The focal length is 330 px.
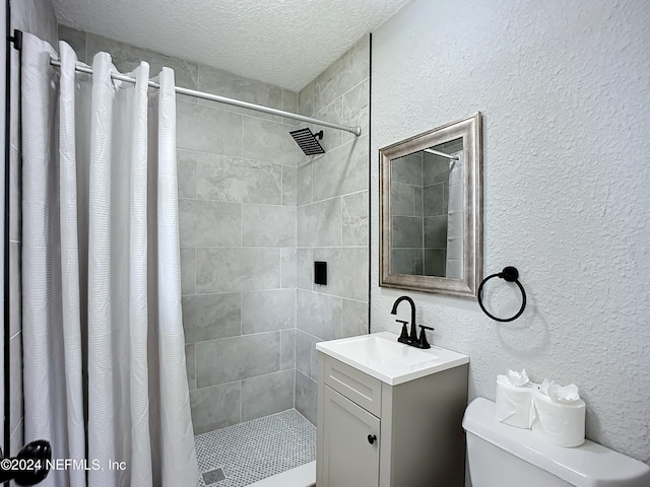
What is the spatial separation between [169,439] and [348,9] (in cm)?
214

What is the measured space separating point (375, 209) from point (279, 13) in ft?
3.61

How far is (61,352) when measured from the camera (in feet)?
4.32

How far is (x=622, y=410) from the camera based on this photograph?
2.97 ft

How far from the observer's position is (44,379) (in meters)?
1.20

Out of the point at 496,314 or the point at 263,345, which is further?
the point at 263,345

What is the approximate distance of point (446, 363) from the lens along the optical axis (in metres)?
1.23

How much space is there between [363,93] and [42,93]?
4.74 feet

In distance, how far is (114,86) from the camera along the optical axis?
1.43 metres

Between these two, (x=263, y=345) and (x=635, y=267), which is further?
(x=263, y=345)

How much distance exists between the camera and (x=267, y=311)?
2.35m

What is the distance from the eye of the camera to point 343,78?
2.02 meters

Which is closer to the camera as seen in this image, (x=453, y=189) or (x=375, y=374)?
(x=375, y=374)

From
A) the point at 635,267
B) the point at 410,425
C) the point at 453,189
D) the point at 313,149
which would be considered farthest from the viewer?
the point at 313,149

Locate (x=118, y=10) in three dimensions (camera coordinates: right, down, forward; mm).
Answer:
(-1047, -1181, 1677)

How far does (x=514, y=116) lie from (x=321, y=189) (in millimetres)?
1242

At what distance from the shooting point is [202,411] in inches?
83.7

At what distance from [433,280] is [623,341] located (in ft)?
2.11

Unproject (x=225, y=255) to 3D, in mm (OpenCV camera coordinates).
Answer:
(-658, 78, 2199)

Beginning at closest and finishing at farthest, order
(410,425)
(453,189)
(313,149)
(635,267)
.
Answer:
(635,267), (410,425), (453,189), (313,149)

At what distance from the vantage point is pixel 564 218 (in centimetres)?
102

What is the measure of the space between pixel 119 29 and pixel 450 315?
7.45 ft

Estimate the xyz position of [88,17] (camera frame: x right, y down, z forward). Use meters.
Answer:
(-1.24, -1.19, 1.74)
